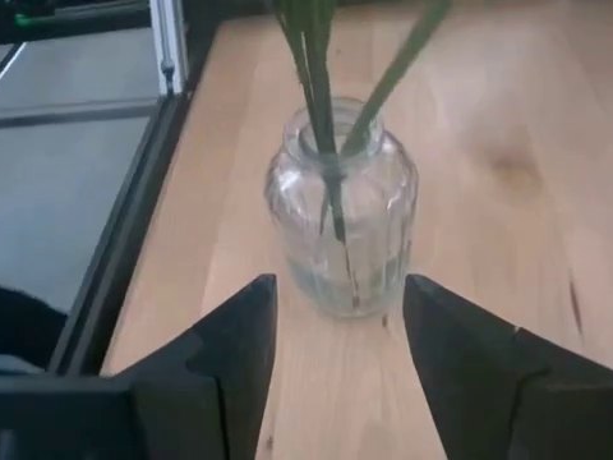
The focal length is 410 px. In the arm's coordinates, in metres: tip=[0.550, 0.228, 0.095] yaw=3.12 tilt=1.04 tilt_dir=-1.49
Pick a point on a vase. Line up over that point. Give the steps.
Vase: at (346, 191)
Going straight down, the gripper lands at: (358, 400)
Gap right in the image ≈ 0.005 m, ignoring height (the point only appears left of the landing spot because of the viewpoint)
Gap up in the image ≈ 0.049 m
Image right, in the arm's axes = (cos(yaw), sin(yaw)) = (cos(3.12), sin(3.12)) = (-1.000, 0.022)
Image up, in the arm's axes = (-sin(yaw), cos(yaw)) = (-0.022, -1.000)
Move = gap right · image right + gap up · image up = 0.005 · (-1.000, 0.022) + 0.049 · (-0.022, -1.000) = (-0.006, -0.049) m
Target = tip + move = (0.550, 0.228) + (-0.006, -0.049) = (0.544, 0.179) m
Distance to move = √((-0.006)² + (-0.049)²) = 0.049 m
Lined up already (within 0.02 m)? 0.049 ≥ 0.02, so no
